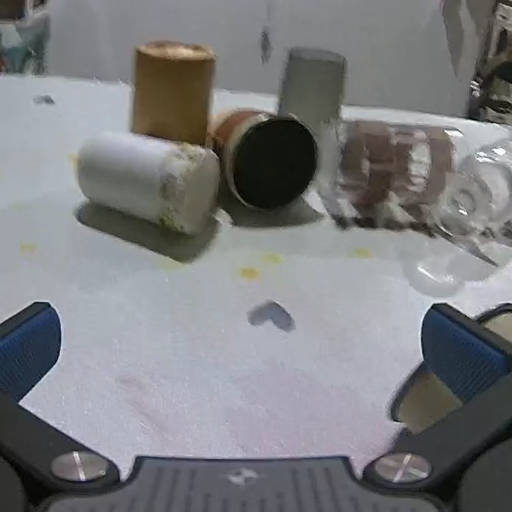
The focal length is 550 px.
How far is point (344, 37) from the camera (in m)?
1.293
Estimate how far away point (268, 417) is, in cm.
25.4
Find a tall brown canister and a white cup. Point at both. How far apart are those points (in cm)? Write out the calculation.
Tall brown canister: pixel (174, 73), depth: about 41.6 cm
White cup: pixel (162, 183), depth: about 37.2 cm
Gap across the image: about 8.4 cm
Depth gap = 41.6 - 37.2 = 4.4 cm
Total distance = sqrt(gap across the image^2 + depth gap^2) = sqrt(8.4^2 + 4.4^2) = 9.5 cm
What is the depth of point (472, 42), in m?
1.297
